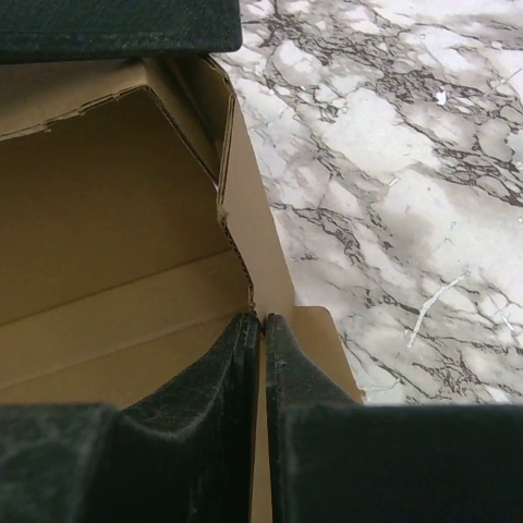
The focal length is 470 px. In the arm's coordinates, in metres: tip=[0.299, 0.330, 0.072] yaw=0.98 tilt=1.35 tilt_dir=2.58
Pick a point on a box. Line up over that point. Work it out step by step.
Box: pixel (46, 240)
Where the gripper would land: (286, 370)
Gap right in the picture ≈ -0.074 m
Gap up in the picture ≈ 0.031 m
Picture right, in the arm's axes = (cos(yaw), sin(yaw)) = (cos(0.98), sin(0.98)) = (0.557, 0.830)
Picture up, in the arm's axes = (-sin(yaw), cos(yaw)) = (-0.830, 0.557)
Move = gap right × picture right + gap up × picture up = -0.074 × (0.557, 0.830) + 0.031 × (-0.830, 0.557) = (-0.067, -0.044) m
Goal = tip + move = (0.299, 0.330) + (-0.067, -0.044) = (0.232, 0.286) m
Distance to move = √((-0.067)² + (-0.044)²) = 0.080 m
Lined up already (within 0.02 m)? 0.080 ≥ 0.02, so no
